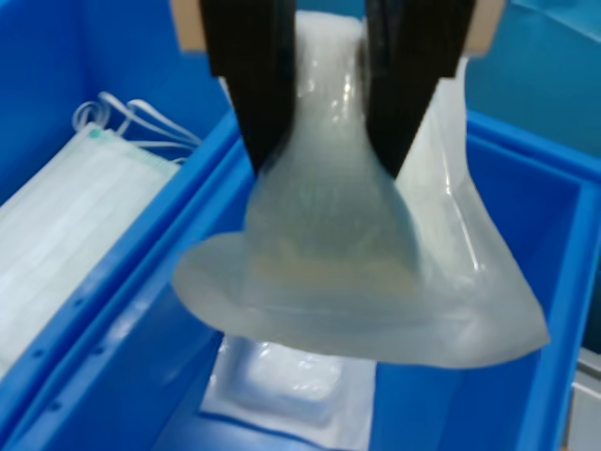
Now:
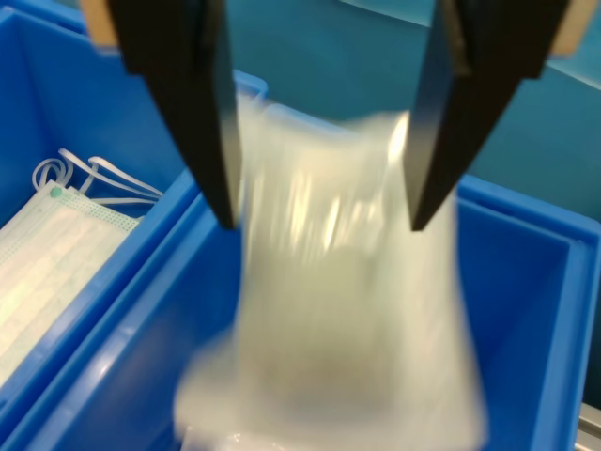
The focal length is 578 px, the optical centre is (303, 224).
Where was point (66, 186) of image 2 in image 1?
[104, 128]
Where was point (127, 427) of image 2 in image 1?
[177, 335]
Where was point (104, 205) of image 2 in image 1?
[141, 147]
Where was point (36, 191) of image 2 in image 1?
[75, 131]
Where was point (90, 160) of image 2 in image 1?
[130, 103]
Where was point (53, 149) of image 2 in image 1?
[93, 93]
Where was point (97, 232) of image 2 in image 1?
[134, 172]
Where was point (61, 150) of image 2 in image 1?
[101, 94]
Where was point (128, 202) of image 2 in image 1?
[163, 145]
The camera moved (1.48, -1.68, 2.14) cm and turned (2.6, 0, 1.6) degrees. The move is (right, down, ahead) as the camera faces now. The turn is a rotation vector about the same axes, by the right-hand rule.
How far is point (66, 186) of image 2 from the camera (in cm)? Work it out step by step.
Same point in image 1: (104, 128)
Lens distortion: small
With the camera's turn undone = (104, 128) rotated by (-2.6, 0, -1.6) degrees = (103, 160)
Shift in x = 103 − 66 = 37 px
Pixels from centre = 103 − 303 = -200 px
Depth = (focal length × move right − pixels from centre × move ahead) ÷ shift = (578 × 1.48 − (-200) × 2.14) ÷ 37 = (855.44 − (-428)) ÷ 37 = 1283.44 ÷ 37 = 34.7 cm
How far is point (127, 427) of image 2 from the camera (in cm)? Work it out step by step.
Same point in image 1: (177, 335)
Lens distortion: small
With the camera's turn undone = (177, 335) rotated by (-2.6, 0, -1.6) degrees = (179, 366)
Shift in y = 366 − 427 = -61 px
Pixels from centre = 366 − 224 = 142 px
Depth = (focal length × move down − pixels from centre × move ahead) ÷ shift = (578 × (-1.68) − 142 × 2.14) ÷ (-61) = (-971.04 − 303.88) ÷ (-61) = -1274.92 ÷ (-61) = 20.9 cm
